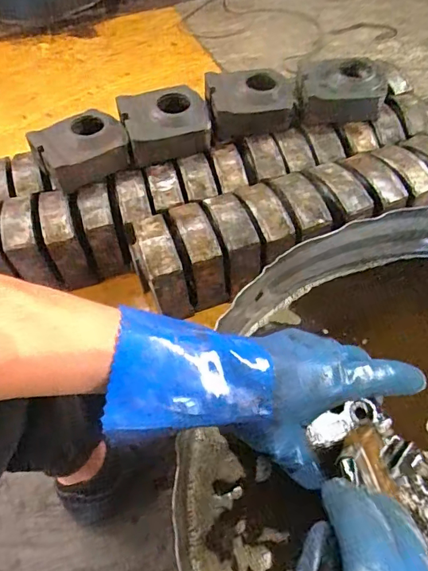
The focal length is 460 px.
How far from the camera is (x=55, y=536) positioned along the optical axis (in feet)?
2.419

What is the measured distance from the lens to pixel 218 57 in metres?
1.727

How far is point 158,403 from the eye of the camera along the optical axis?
313mm

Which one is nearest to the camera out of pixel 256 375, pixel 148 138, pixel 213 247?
pixel 256 375

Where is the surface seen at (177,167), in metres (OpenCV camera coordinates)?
(-0.080, -0.259, 1.017)

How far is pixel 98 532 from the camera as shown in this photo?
730 mm

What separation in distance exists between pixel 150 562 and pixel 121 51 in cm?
174.1

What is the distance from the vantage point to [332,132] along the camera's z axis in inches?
41.53

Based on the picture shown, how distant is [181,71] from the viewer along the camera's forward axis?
1671mm

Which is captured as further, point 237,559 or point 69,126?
point 69,126

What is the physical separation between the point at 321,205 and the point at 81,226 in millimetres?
496

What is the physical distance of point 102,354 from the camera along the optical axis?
30.9 cm

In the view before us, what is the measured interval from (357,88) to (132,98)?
0.504 meters

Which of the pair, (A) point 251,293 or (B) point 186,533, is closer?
(B) point 186,533

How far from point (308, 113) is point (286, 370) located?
0.864m

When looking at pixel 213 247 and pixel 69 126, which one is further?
pixel 69 126

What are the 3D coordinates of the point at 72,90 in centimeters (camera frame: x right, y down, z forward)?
(-50.1, -68.6, 163.2)

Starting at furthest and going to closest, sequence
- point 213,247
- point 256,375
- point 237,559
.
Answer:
point 213,247 > point 237,559 > point 256,375

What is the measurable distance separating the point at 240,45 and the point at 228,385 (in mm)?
1798

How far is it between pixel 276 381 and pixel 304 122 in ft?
2.866

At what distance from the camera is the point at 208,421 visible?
32.1 centimetres

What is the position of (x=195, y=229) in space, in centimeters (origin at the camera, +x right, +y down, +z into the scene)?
(-3.7, -10.9, 90.7)

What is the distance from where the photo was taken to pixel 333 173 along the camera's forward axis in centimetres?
97.1
